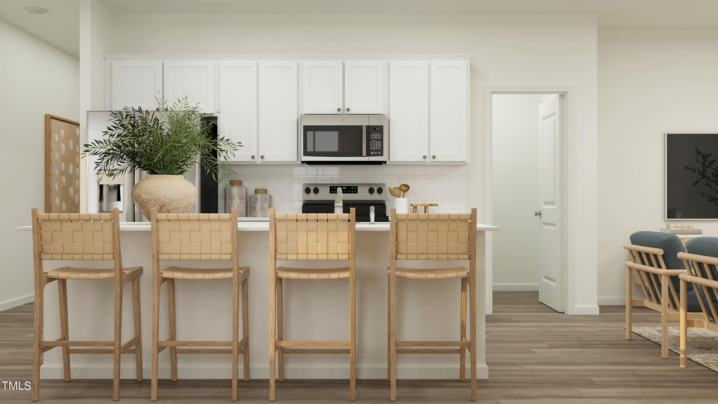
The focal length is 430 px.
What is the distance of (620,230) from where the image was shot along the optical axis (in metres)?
4.68

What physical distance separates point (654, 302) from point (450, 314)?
1.82 m

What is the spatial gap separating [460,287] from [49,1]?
450 cm

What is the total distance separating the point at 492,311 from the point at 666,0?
3383 mm

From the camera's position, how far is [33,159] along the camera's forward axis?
4895 millimetres

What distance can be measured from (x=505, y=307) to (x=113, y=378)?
365 cm

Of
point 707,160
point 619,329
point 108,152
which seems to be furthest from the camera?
point 707,160

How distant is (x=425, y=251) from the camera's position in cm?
229

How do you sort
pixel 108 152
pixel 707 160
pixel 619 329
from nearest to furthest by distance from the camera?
pixel 108 152 < pixel 619 329 < pixel 707 160

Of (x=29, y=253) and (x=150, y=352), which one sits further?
(x=29, y=253)

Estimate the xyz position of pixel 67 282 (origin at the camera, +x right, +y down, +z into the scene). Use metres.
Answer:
(-1.77, 0.49, 2.62)

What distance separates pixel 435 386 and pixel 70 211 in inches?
200

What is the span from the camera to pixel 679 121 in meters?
4.68

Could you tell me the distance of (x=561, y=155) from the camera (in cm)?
440

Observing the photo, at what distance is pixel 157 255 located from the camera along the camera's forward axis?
7.46 feet

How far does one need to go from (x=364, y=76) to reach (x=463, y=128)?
3.49 feet

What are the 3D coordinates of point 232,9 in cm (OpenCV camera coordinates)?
(-124, -189, 423)

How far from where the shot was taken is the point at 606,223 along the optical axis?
468 cm

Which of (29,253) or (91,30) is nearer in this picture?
(91,30)

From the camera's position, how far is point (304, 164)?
4.34 metres

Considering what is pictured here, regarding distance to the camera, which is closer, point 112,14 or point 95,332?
point 95,332

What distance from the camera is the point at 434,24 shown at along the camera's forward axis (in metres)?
4.32

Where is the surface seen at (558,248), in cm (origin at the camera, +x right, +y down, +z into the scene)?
(205, 48, 442)
